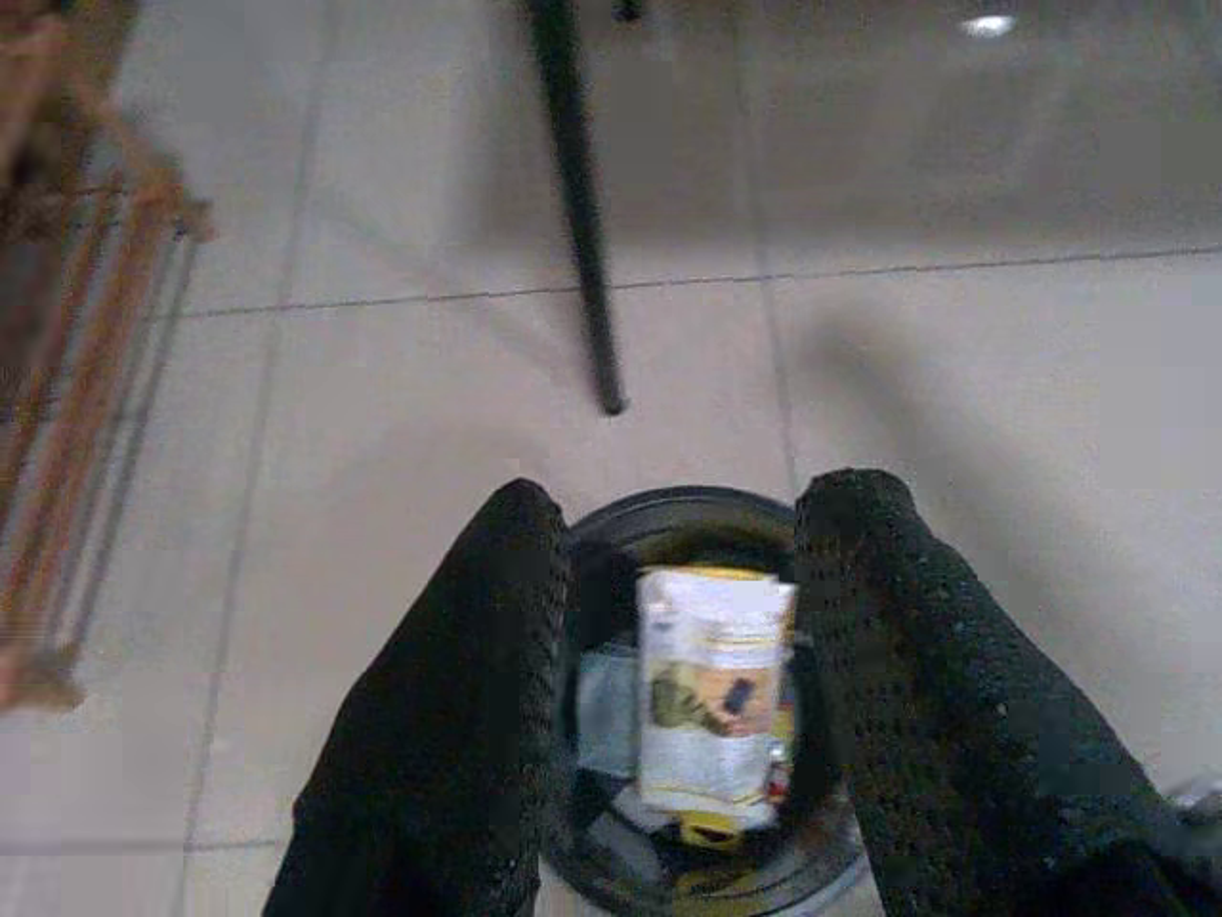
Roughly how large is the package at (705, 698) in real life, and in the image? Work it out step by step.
Real size ~ 16.8 cm
Endpoints: (696, 810), (717, 576)
Size in pixels = sqrt((717 - 696)**2 + (810 - 576)**2) = 235 px
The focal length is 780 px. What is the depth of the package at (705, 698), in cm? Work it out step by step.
Depth = focal length * real size / size in pixels = 780 * 16.8 / 235 = 55.8 cm
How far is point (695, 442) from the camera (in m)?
0.79
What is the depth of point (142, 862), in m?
0.69
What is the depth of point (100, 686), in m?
0.75
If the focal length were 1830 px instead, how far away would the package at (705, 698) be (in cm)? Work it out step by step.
Depth = focal length * real size / size in pixels = 1830 * 16.8 / 235 = 130.8 cm
